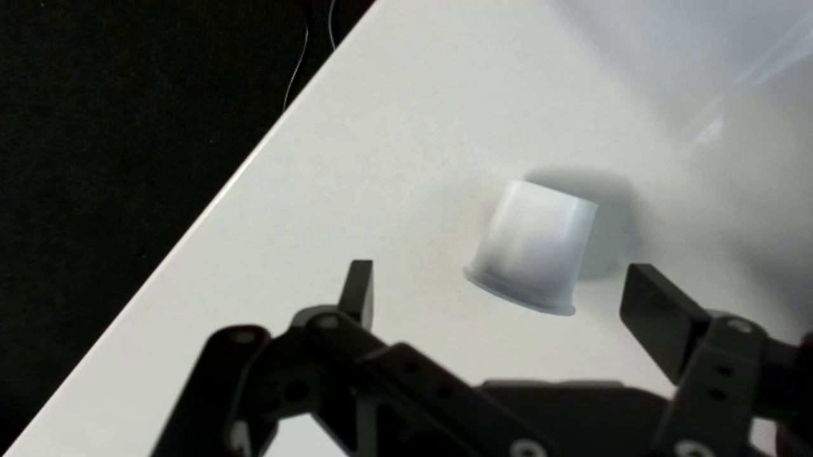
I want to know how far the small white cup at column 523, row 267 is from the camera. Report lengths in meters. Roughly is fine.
Roughly 0.18 meters from the viewpoint.
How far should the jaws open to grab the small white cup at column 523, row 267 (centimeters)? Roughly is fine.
4 centimeters or so.
